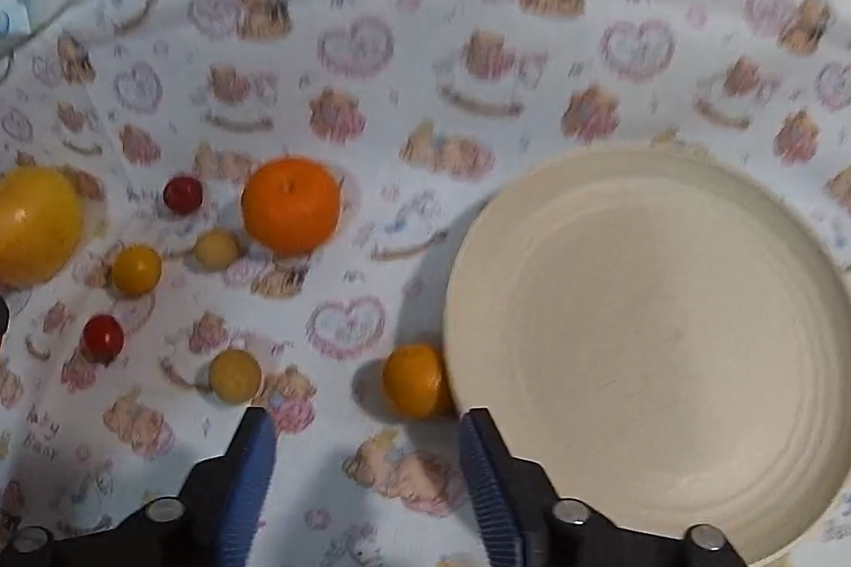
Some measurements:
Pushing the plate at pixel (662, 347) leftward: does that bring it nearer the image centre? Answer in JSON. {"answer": "yes"}
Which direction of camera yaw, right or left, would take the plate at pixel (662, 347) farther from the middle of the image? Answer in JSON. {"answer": "left"}
